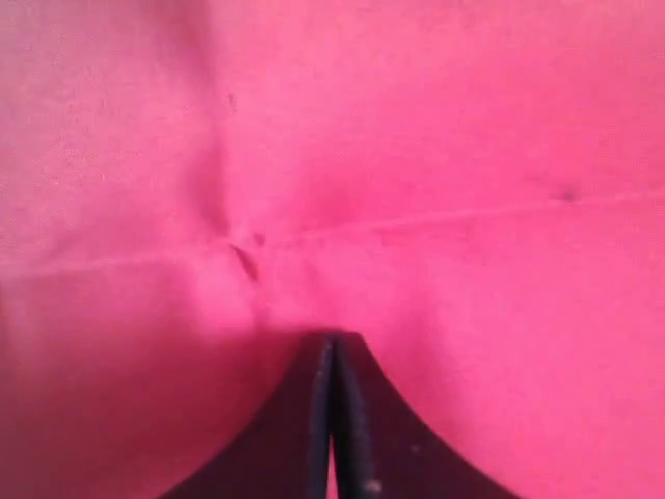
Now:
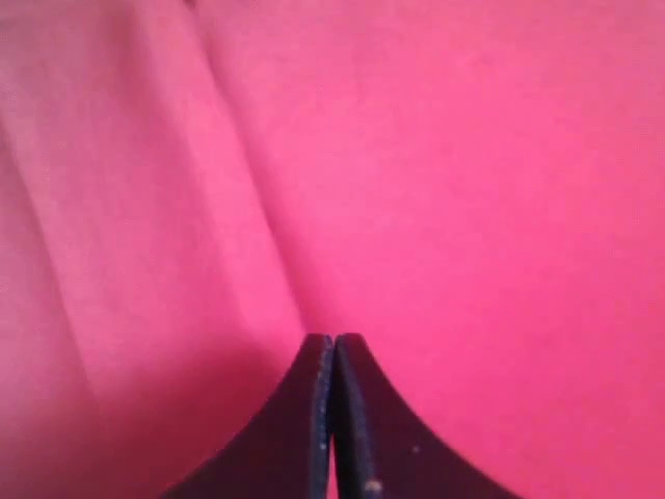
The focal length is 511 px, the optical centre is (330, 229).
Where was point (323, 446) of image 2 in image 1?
on the gripper
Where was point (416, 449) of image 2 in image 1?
on the gripper
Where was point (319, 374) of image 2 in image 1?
on the gripper
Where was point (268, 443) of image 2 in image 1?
on the gripper
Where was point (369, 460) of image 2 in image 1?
on the gripper
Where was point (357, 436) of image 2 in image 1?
on the gripper
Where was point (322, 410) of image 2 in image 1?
on the gripper
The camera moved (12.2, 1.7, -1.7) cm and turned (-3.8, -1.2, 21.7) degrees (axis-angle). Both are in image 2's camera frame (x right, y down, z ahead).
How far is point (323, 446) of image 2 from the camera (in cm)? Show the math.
Same point in image 1: it moves with the camera, so can't triangulate
Depth by eye: about 7.6 cm
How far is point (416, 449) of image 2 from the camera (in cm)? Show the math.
Same point in image 1: it moves with the camera, so can't triangulate
Depth by eye: about 7.2 cm
